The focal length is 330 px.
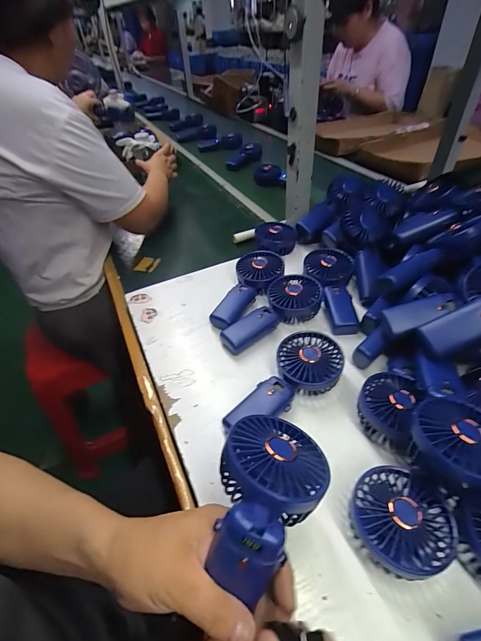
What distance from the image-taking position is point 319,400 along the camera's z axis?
427 mm

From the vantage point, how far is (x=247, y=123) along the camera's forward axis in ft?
5.851

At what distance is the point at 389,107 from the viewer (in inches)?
70.05

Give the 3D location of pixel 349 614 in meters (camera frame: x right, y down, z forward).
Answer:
(0.092, 0.248, 0.275)

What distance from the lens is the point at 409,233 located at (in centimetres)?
53.5

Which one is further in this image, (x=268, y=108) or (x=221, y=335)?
(x=268, y=108)

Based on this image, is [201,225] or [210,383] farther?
[201,225]

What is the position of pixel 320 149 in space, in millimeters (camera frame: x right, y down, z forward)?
(310, -668, 1269)

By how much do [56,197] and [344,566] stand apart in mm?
736

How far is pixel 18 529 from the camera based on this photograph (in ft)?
0.918

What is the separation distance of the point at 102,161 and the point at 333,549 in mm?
721

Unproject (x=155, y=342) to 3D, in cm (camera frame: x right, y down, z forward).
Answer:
(-13.5, 3.5, 52.0)

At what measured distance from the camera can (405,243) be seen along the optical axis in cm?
54.8

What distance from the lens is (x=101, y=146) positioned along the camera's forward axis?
0.639 meters

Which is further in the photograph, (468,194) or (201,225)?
(201,225)

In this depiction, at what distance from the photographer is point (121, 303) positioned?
2.067 feet

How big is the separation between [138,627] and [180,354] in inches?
12.56

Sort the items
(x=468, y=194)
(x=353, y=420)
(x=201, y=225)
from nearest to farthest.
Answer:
(x=353, y=420), (x=468, y=194), (x=201, y=225)

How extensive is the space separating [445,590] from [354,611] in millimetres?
84

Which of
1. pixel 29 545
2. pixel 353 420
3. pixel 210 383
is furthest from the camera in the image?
pixel 210 383

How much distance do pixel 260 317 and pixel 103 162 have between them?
451 millimetres

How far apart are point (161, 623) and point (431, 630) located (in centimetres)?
29.9

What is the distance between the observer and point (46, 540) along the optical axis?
0.266 meters
